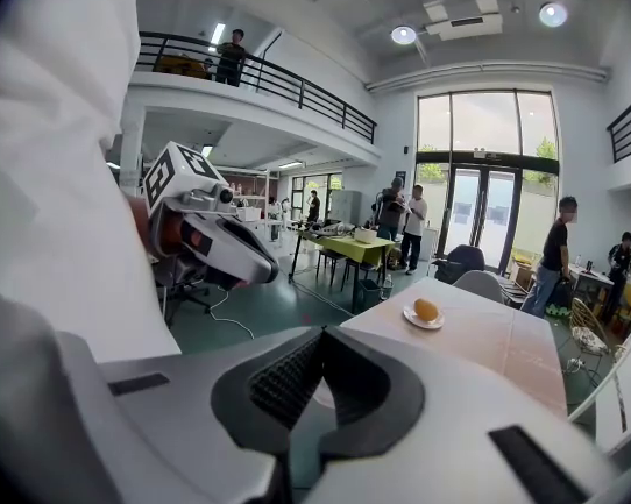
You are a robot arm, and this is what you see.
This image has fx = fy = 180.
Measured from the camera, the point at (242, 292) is 2139 millimeters away.
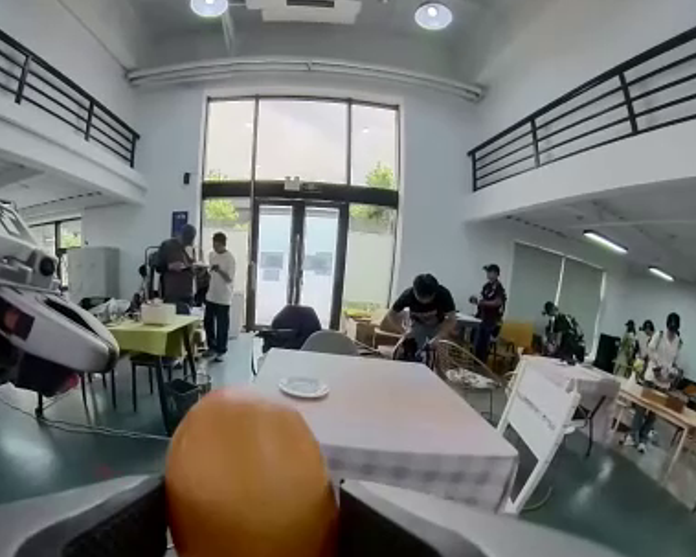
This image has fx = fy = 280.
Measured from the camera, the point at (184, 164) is 4319 millimeters away.
